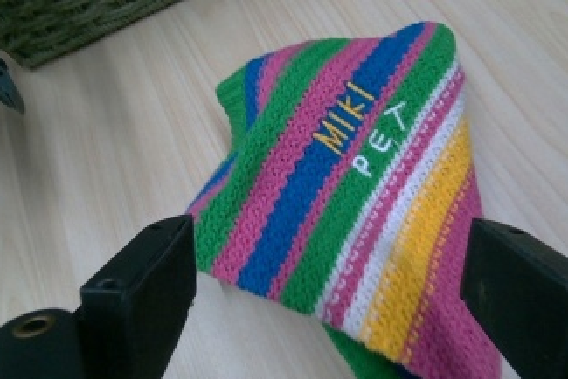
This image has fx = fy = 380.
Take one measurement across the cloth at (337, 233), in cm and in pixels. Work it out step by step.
Physical size ≈ 15.7 cm
Endpoints: (311, 40), (357, 373)
Size in the image = sqrt((357 - 311)^2 + (373 - 40)^2) = 336 px
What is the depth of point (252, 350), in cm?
18.3
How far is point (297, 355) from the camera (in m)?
0.178
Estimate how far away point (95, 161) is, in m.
0.239
